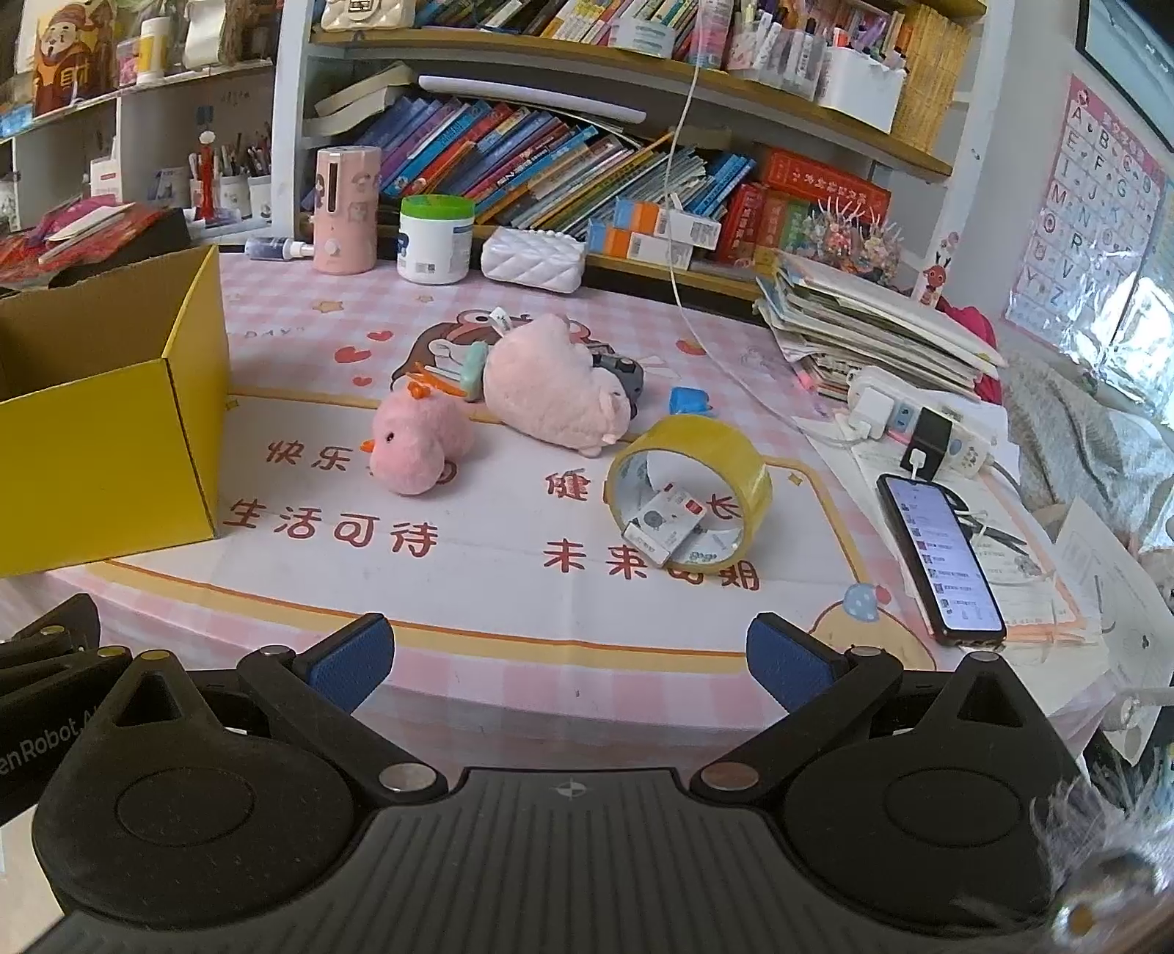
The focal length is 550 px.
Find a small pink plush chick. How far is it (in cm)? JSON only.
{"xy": [419, 445], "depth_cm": 31.0}
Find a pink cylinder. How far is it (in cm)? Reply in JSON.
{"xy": [345, 210], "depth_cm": 55.6}
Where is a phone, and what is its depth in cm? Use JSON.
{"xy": [943, 562], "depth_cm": 33.2}
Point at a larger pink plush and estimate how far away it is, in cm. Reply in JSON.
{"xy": [558, 390], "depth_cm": 35.7}
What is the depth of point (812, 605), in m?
0.31
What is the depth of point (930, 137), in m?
0.53
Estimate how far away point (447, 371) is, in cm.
45.5
